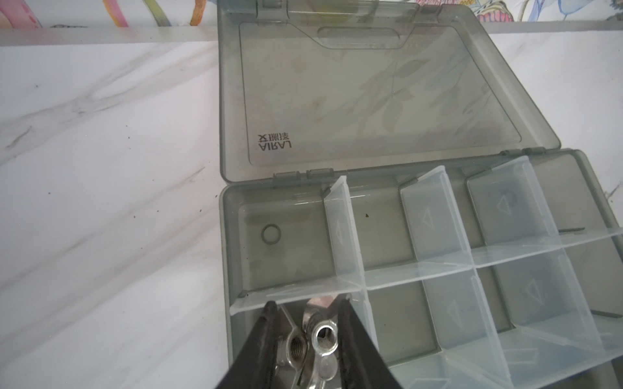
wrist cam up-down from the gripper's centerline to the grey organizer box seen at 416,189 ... Up by 0.8 centimetres
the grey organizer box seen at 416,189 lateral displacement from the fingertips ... Right by 9.0 centimetres
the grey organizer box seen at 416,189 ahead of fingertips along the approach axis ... 9.5 centimetres
